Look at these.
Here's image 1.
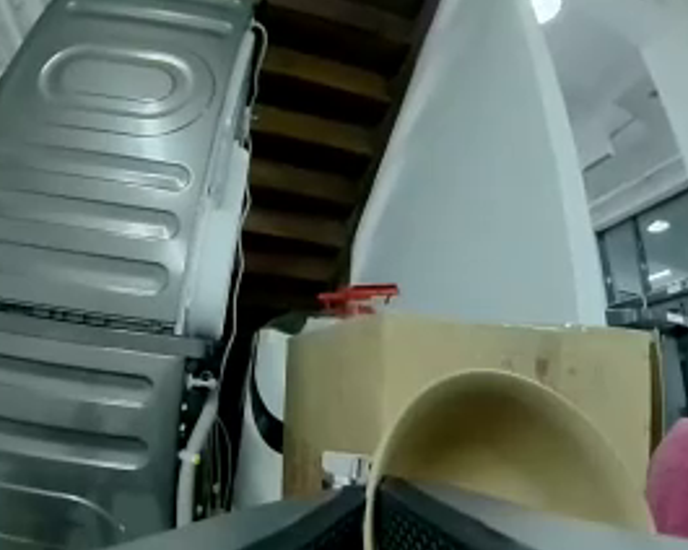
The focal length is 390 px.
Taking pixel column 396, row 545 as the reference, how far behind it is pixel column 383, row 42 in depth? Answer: 1.481 m
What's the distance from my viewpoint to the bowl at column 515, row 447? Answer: 0.141 m
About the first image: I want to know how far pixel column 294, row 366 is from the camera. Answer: 0.741 m
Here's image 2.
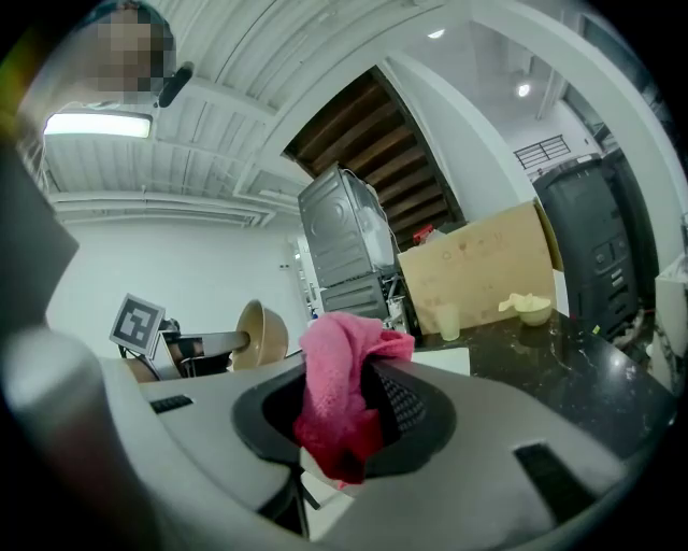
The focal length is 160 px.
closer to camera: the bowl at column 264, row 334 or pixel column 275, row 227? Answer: the bowl at column 264, row 334
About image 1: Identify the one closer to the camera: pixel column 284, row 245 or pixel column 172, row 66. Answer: pixel column 172, row 66
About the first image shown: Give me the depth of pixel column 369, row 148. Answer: 1.864 m
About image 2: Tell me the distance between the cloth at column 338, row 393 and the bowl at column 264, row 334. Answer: 0.134 m
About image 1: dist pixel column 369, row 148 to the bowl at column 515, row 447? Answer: 1.856 m
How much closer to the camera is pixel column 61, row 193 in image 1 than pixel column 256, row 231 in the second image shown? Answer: 1.869 m
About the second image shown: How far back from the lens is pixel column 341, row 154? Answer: 1.571 m
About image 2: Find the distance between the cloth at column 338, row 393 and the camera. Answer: 0.076 m
